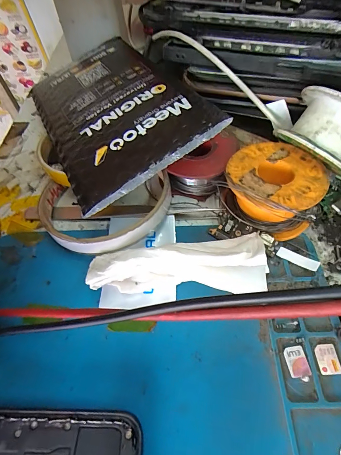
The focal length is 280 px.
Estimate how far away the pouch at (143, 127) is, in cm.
19.1
